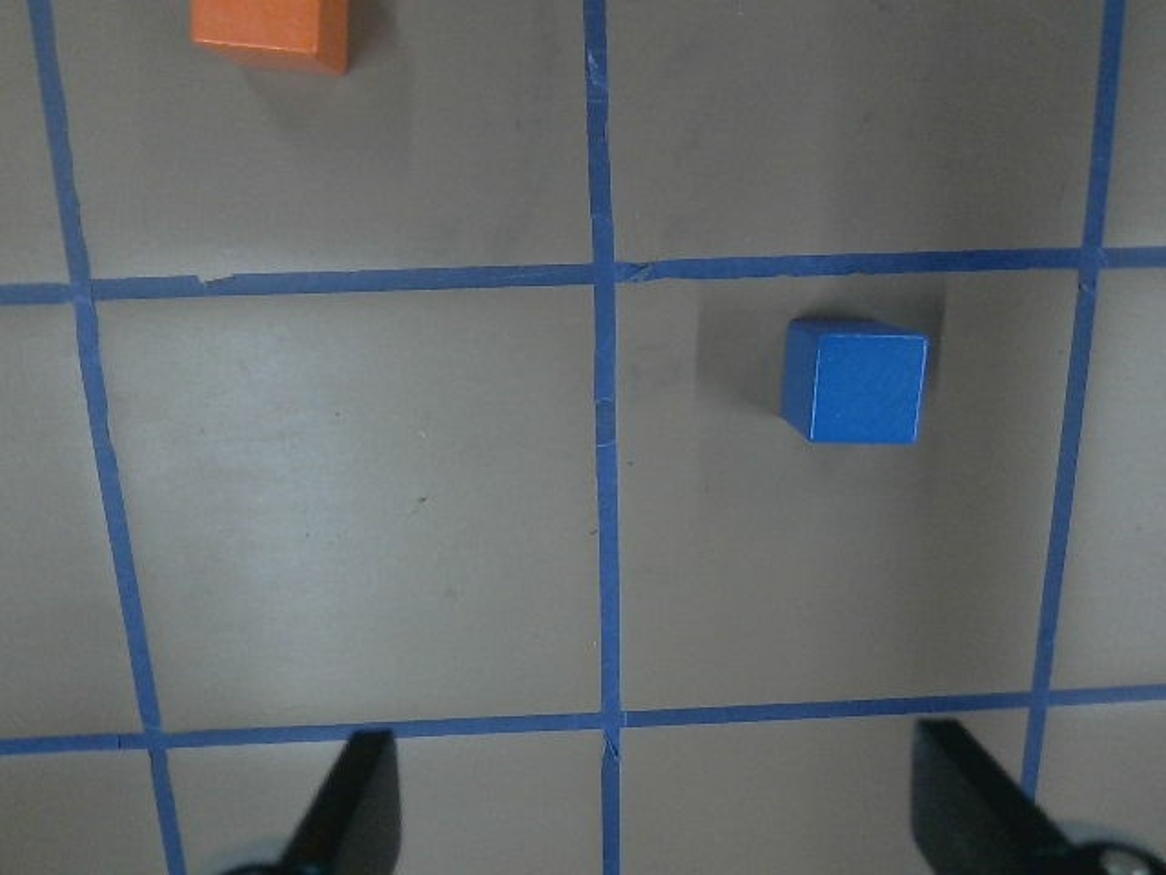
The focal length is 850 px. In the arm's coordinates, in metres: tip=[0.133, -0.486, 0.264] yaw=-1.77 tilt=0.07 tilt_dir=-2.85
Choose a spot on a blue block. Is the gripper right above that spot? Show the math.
Blue block: pixel (851, 391)
Spot straight below the gripper: (592, 459)
Error right in the image ~ 0.112 m
Error up in the image ~ 0.038 m
Image right, in the arm's axes = (cos(yaw), sin(yaw)) = (cos(-1.77), sin(-1.77)) = (-0.198, -0.980)
Image up, in the arm's axes = (-sin(yaw), cos(yaw)) = (0.980, -0.198)
Move = error right * image right + error up * image up = 0.112 * (-0.198, -0.980) + 0.038 * (0.980, -0.198) = (0.015, -0.117) m
Target = tip + move = (0.133, -0.486) + (0.015, -0.117) = (0.148, -0.603) m
Length of the move = sqrt(0.015**2 + (-0.117)**2) = 0.118 m
Lined up (within 0.02 m)? 0.118 >= 0.02, so no
